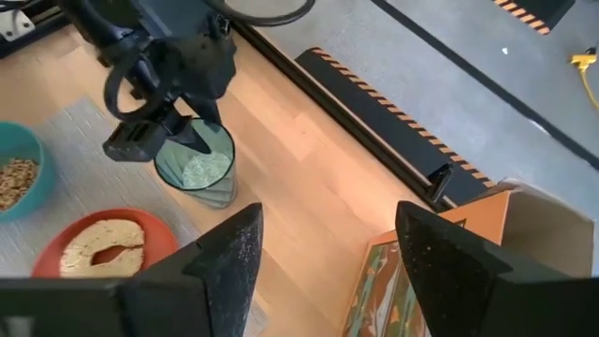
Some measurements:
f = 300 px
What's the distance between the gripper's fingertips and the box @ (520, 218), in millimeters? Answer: about 191 mm
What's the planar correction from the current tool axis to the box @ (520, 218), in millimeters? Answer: right: 153 mm, down: 57 mm
